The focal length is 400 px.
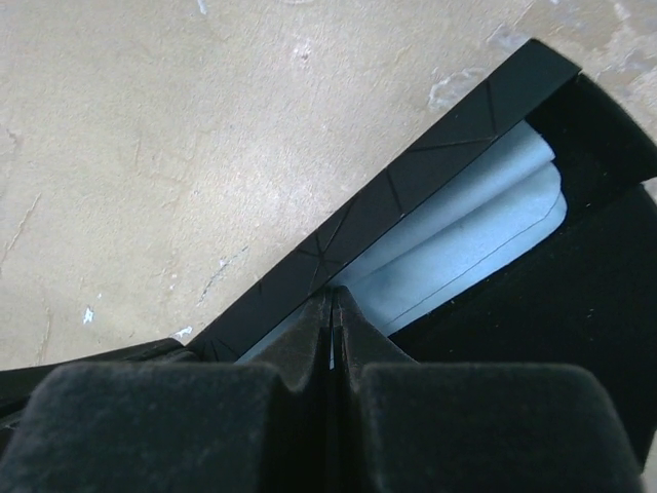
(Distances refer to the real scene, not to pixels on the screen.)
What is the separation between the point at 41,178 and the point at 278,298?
5.91 inches

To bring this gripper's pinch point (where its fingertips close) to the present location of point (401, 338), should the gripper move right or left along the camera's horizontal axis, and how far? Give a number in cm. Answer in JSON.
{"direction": "right", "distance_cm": 2.6}

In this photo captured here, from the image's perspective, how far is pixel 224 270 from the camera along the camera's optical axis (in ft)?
0.565

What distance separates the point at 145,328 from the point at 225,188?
7.6 cm

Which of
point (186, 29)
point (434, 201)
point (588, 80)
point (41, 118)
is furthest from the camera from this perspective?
point (41, 118)

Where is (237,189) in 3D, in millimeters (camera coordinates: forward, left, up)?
(168, 41, 26)

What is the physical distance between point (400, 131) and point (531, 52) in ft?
0.165

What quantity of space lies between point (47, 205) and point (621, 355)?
25.2 cm

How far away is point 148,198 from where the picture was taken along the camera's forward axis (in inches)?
7.10

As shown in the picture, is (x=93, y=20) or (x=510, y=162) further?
(x=93, y=20)

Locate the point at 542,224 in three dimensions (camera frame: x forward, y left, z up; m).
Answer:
(0.134, -0.069, 0.009)

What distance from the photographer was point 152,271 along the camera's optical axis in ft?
0.597

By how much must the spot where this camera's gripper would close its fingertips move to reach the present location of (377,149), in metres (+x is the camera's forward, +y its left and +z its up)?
(0.003, -0.017, 0.054)

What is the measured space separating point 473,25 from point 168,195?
13.9 centimetres

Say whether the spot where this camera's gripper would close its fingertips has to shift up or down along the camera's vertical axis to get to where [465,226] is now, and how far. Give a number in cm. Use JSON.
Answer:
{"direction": "up", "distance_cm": 2.5}

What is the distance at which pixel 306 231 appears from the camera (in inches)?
6.35

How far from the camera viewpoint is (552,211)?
132 mm

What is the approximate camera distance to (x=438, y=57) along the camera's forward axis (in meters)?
0.144

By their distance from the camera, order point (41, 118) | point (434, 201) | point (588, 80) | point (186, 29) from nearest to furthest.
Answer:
point (588, 80)
point (434, 201)
point (186, 29)
point (41, 118)

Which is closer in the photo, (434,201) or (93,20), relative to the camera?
(434,201)

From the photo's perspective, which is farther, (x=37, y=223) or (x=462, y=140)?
(x=37, y=223)

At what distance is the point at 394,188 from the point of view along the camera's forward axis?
0.122 meters

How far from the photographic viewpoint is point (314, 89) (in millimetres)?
157

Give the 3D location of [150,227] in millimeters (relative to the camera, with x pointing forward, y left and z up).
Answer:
(181, 83, 11)

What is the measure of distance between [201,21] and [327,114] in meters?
0.070

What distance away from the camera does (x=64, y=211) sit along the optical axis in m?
0.194

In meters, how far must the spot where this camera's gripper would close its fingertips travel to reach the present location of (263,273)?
0.034
